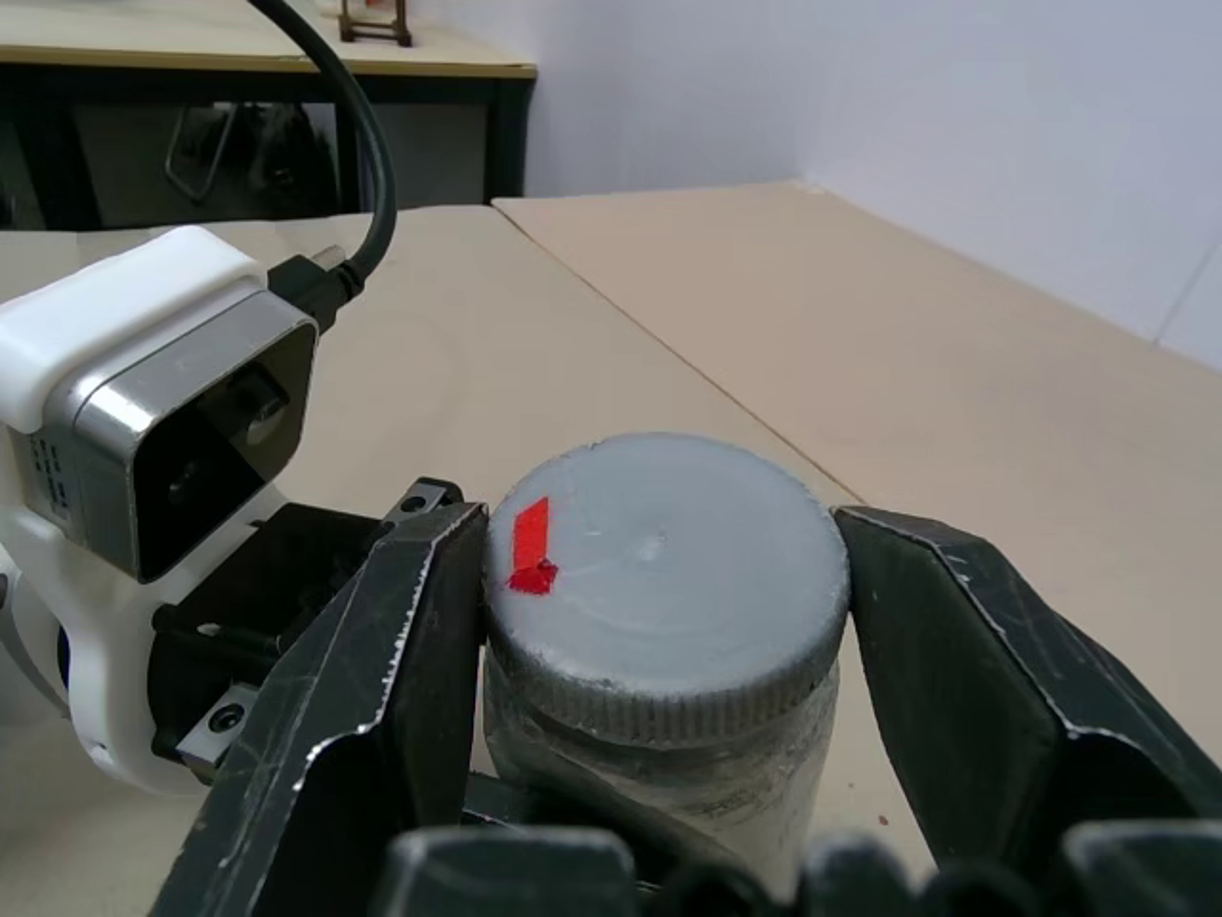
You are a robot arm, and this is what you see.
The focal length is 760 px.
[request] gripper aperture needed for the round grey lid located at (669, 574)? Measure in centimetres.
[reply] 4.3 centimetres, roughly.
